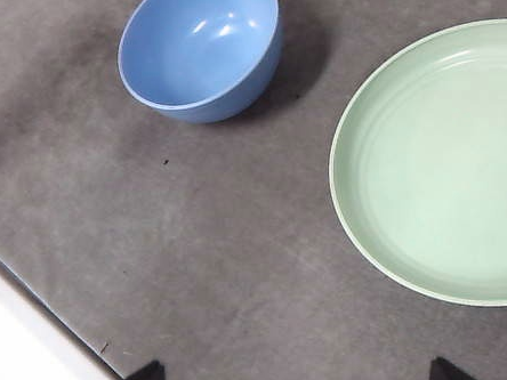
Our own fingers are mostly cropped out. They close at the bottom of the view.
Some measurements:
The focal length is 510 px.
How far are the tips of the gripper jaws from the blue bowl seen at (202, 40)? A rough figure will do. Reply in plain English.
The blue bowl sits 0.41 m from the gripper's fingertips.
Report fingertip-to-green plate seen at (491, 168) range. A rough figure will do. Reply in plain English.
Measured from the fingertips, the green plate is 0.27 m away.
